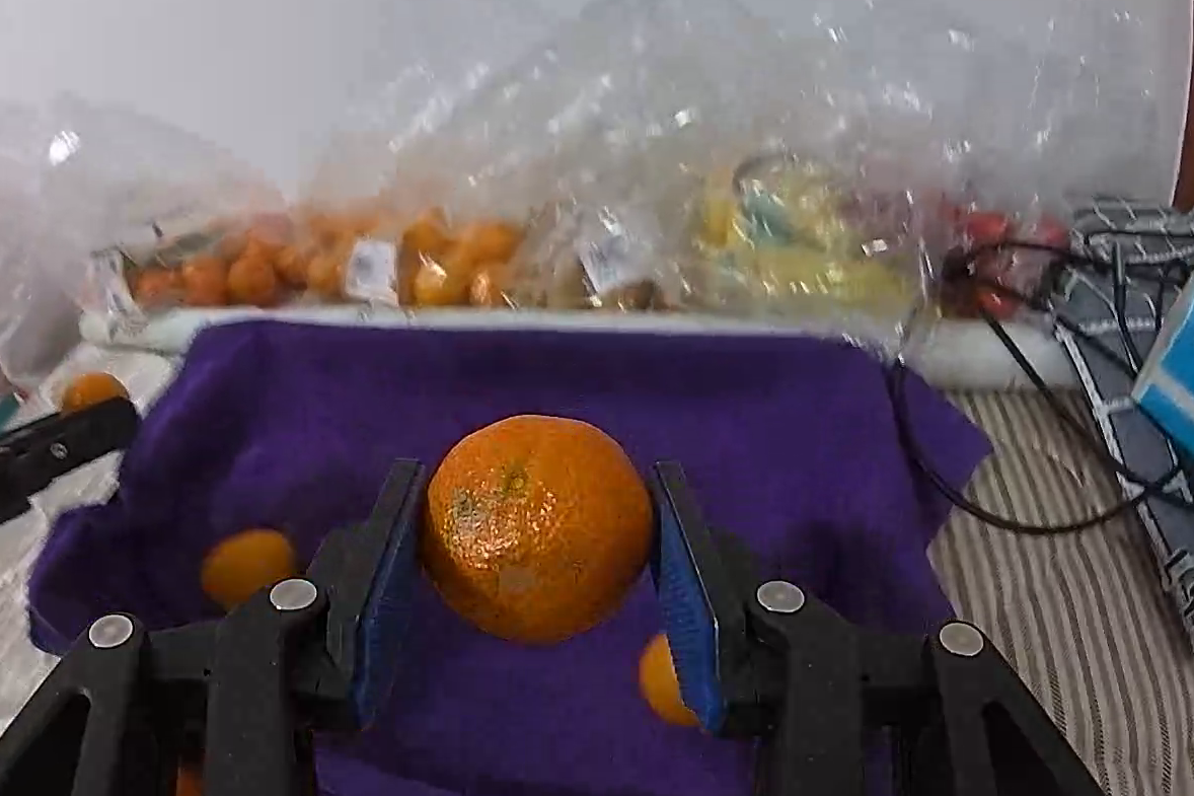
What width must the gripper clear to close on the dimpled mandarin at (535, 526) in centimeters? Tell me briefly.
Answer:
4 cm, roughly.
